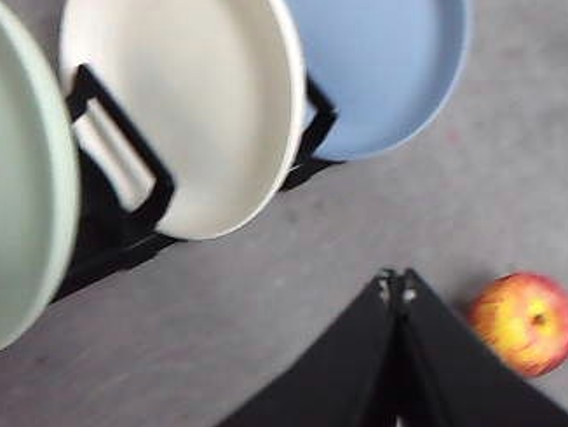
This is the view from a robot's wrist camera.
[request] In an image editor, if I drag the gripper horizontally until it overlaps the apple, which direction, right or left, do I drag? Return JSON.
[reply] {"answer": "right"}
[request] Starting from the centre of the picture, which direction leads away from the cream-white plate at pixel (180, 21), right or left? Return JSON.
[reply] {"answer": "right"}
